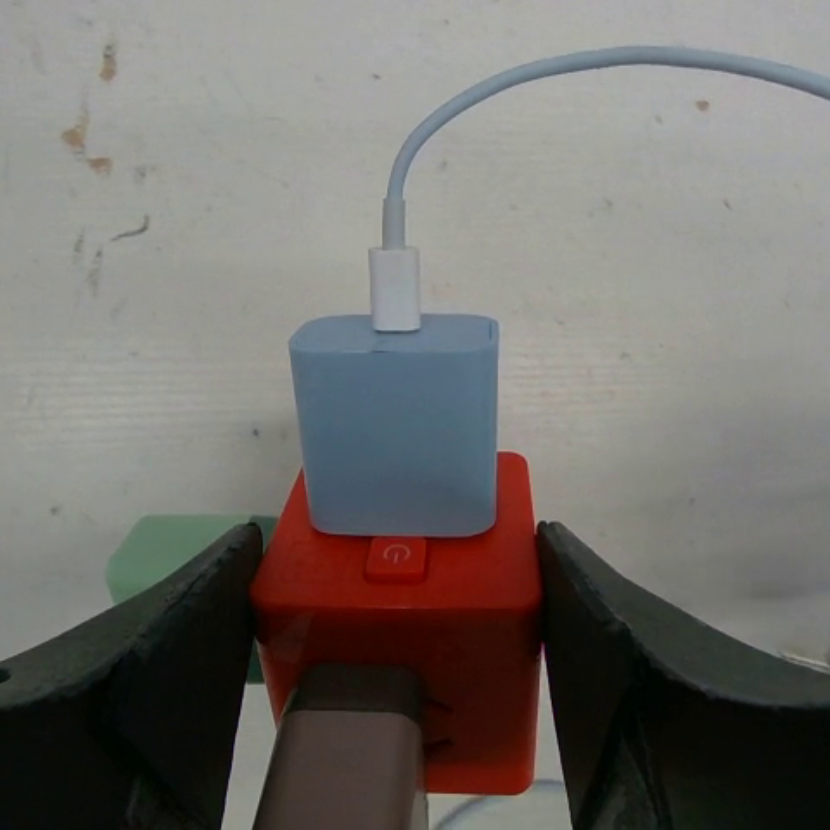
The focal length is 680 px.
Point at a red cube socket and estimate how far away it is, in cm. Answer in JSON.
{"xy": [446, 609], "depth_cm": 12.5}
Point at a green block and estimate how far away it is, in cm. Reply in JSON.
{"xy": [161, 543], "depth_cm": 19.8}
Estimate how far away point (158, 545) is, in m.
0.198
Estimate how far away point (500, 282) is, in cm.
28.4
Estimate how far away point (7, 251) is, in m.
0.248
